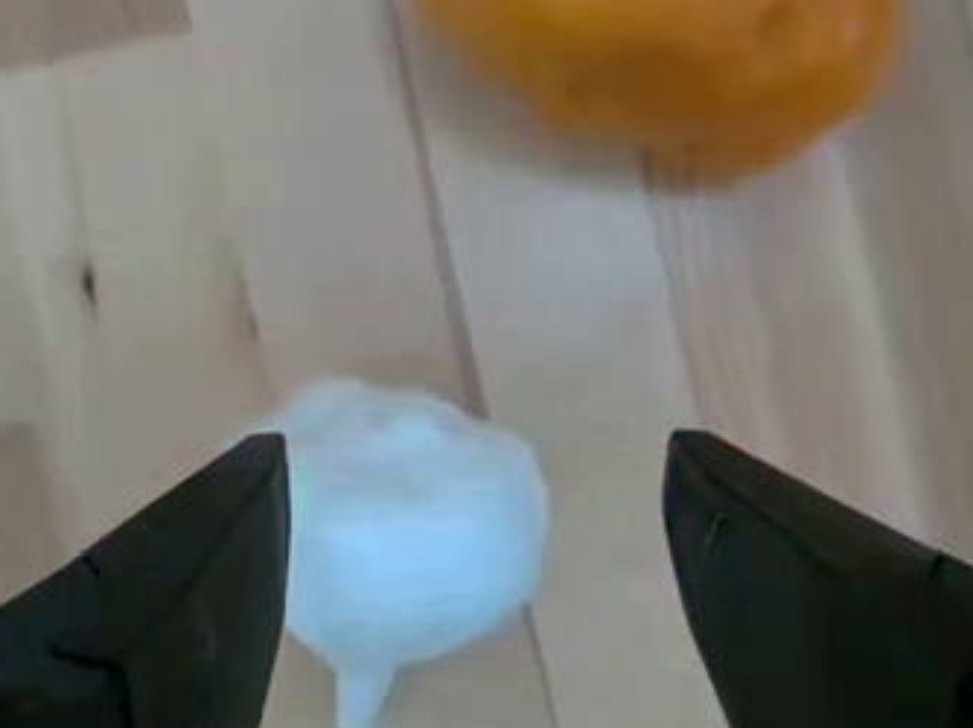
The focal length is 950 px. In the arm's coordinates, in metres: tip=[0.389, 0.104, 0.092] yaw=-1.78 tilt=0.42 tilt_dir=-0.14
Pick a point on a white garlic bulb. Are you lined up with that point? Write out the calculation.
White garlic bulb: pixel (409, 537)
Going straight down, the gripper lands at: (459, 444)
Error right in the image ~ -0.008 m
Error up in the image ~ -0.014 m
Image right, in the arm's axes = (cos(yaw), sin(yaw)) = (cos(-1.78), sin(-1.78)) = (-0.208, -0.978)
Image up, in the arm's axes = (-sin(yaw), cos(yaw)) = (0.978, -0.208)
Move = error right * image right + error up * image up = -0.008 * (-0.208, -0.978) + (-0.014) * (0.978, -0.208) = (-0.012, 0.011) m
New position = tip + move = (0.389, 0.104) + (-0.012, 0.011) = (0.377, 0.115) m
Length of the move = sqrt((-0.012)**2 + 0.011**2) = 0.016 m
Lined up (within 0.02 m)? 0.016 < 0.02, so yes
